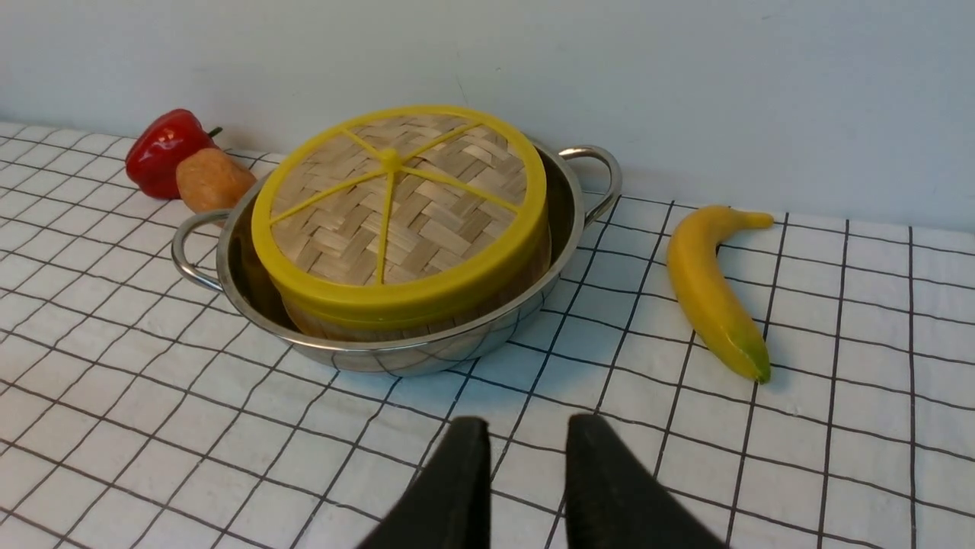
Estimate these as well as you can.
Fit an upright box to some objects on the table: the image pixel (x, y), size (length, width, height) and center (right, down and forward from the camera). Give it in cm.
yellow banana: [710, 305], [17.0, 7.5, 3.4], [17.3, 0.6, 51.9] cm
silver metal pot: [247, 284], [33.8, 17.9, 7.5], [-5.6, 1.0, 52.4] cm

